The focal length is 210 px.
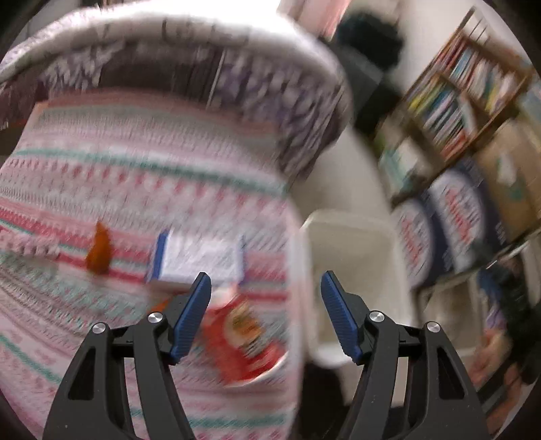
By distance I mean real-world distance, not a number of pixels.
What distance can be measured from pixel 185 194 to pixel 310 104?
0.31 meters

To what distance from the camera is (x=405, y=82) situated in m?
0.97

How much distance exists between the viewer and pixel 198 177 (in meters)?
0.27

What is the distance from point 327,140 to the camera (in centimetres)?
48.8

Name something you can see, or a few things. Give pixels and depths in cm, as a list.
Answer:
- pink-and-green striped bedspread [135, 176]: 23.5 cm
- orange scrap [98, 250]: 17.0 cm
- blue-edged white card box [199, 260]: 20.3 cm

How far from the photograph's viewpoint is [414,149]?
77.0 centimetres

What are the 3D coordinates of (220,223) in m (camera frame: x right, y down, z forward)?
(-0.057, -0.001, 0.256)

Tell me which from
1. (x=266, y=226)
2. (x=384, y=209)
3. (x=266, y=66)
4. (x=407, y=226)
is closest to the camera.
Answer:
(x=266, y=226)

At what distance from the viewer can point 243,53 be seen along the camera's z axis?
32.7 cm

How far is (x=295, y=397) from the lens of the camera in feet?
0.61

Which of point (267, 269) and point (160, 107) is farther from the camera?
point (160, 107)

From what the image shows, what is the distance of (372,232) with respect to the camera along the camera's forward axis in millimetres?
357

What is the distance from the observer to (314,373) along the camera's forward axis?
422mm

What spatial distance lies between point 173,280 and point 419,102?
1185 mm

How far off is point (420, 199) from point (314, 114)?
0.62 metres

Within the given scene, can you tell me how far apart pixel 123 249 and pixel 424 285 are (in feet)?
2.93

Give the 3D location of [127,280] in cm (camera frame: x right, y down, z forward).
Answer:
(-15.3, 6.2, 18.8)

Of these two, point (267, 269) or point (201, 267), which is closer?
point (201, 267)
